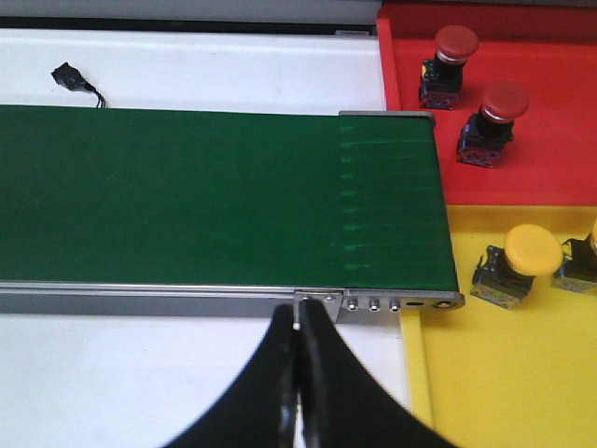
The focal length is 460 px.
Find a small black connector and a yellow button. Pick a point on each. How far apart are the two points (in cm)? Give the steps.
Small black connector: pixel (67, 77), depth ≈ 46.3 cm
Yellow button: pixel (532, 247), depth ≈ 30.3 cm
Offset in the image plane ≈ 41.9 cm
Depth offset = 46.3 - 30.3 = 16.0 cm
Total distance = √(offset in the image plane² + depth offset²) = √(41.9² + 16.0²) = 44.9 cm
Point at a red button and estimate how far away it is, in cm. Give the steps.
Pixel: (457, 41)
Opposite edges: (436, 42), (478, 42)
Size in the image = 478 - 436 = 42 px
True size ≈ 3.6 cm
Distance from the camera = focal length · true size / size in the image = 460 · 3.6 / 42 = 39.4 cm
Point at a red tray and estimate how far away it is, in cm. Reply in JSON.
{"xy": [539, 47], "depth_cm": 50.5}
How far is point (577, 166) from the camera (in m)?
0.430
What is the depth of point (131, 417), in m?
0.322
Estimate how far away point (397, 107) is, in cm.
42.2
